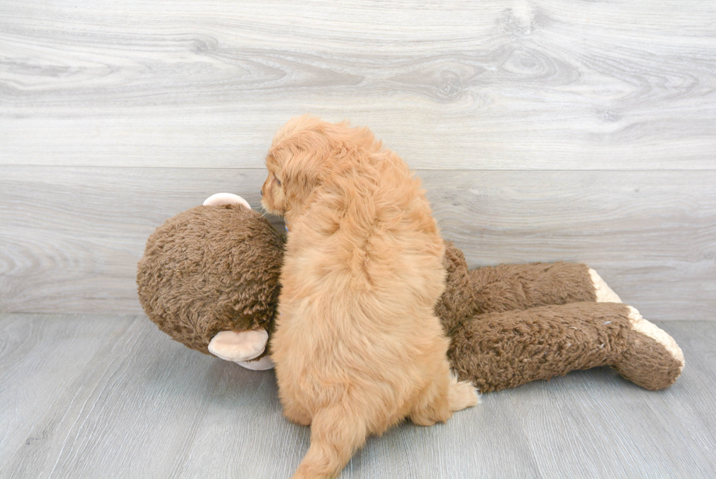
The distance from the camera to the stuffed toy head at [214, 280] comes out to 22 inches.
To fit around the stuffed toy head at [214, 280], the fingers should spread 6 inches.
